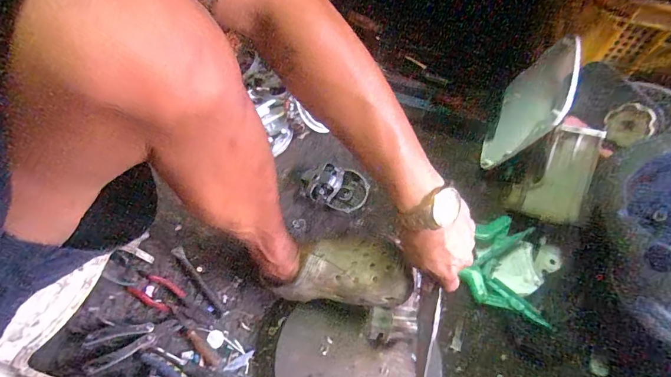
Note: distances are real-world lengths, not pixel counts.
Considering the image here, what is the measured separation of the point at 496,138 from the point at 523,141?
9.3cm

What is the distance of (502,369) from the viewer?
0.623m

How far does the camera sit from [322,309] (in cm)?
64.7

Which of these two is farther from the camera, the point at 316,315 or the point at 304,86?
the point at 316,315

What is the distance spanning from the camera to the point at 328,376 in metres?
0.589

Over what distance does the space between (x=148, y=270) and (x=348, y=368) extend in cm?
40.3

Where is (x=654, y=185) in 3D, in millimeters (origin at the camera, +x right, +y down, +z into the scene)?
(417, -3, 493)

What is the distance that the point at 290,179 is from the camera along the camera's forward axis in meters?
0.756

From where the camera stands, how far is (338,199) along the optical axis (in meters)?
0.733

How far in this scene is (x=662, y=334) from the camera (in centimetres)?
43.6

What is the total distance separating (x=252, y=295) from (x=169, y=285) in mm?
153

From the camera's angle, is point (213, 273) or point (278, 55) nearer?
point (278, 55)

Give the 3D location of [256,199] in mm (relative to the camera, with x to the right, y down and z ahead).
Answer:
(-83, 11, 394)

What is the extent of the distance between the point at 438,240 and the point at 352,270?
15.8cm

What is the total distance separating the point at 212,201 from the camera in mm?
359

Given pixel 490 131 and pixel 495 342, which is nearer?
pixel 495 342

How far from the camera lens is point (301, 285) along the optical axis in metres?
0.561

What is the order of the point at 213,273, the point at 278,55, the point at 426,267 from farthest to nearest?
the point at 213,273 > the point at 426,267 > the point at 278,55

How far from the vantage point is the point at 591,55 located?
68.5cm

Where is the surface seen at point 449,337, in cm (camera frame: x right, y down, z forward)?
(19.5, 25.6, 64.4)

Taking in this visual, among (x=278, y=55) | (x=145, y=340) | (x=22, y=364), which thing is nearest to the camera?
(x=278, y=55)

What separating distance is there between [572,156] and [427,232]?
36.3cm

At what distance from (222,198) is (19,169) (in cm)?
15.7
